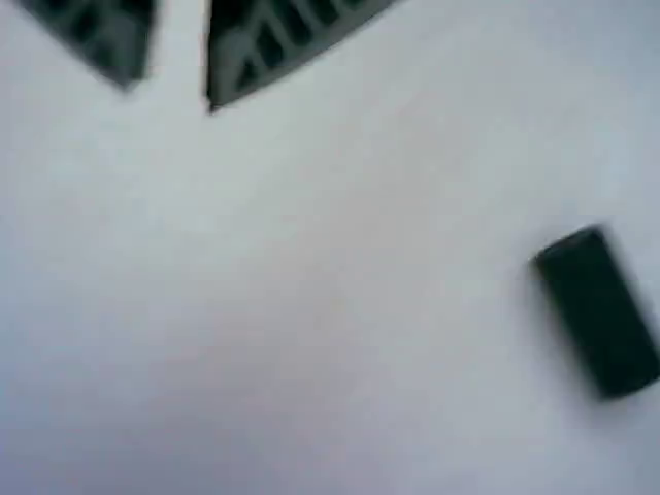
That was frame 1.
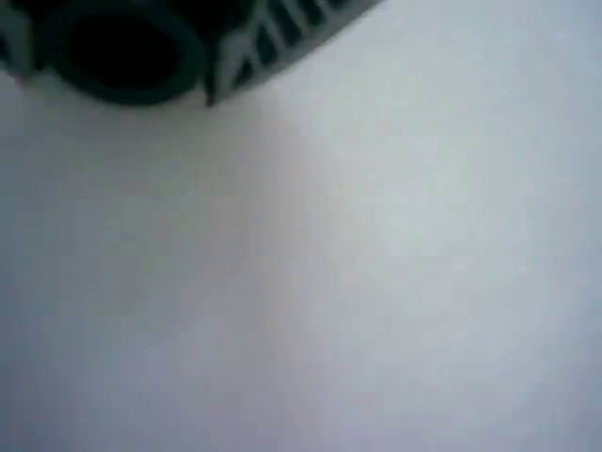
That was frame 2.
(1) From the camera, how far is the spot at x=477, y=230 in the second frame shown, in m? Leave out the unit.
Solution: 0.144
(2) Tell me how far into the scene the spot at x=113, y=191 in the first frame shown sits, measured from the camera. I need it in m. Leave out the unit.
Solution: 0.249
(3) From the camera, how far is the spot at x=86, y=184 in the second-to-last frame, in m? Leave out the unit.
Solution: 0.247
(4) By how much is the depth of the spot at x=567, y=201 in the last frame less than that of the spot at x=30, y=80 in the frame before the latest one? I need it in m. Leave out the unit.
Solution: 0.109
